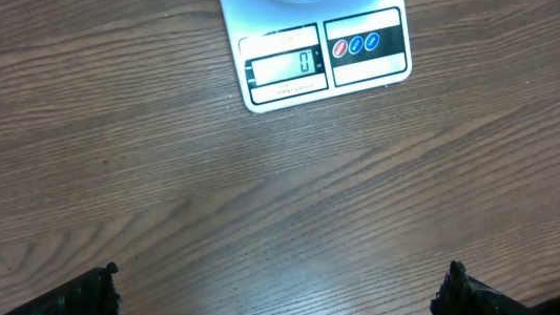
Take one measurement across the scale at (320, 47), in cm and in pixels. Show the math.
Real size ≈ 15.1 cm
Edges: (232, 47), (404, 10)
Size in pixels = √((404 - 232)² + (47 - 10)²) = 176 px
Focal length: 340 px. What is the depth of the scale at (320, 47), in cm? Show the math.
Depth = focal length · real size / size in pixels = 340 · 15.1 / 176 = 29.2 cm
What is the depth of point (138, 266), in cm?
31.1
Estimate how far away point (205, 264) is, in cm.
31.7
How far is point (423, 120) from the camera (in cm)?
32.4
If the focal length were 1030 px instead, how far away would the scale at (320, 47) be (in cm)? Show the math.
Depth = focal length · real size / size in pixels = 1030 · 15.1 / 176 = 88.4 cm
